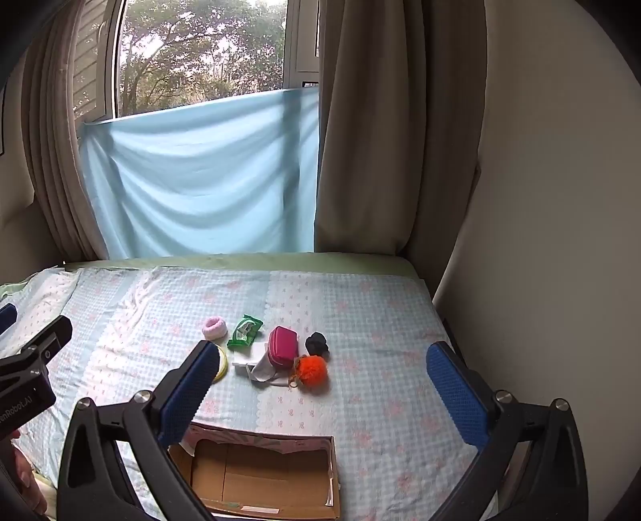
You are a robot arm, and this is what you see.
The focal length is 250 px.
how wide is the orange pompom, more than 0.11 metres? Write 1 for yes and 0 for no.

0

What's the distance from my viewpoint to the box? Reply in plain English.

That's 0.363 metres.

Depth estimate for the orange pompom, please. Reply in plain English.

About 0.528 metres.

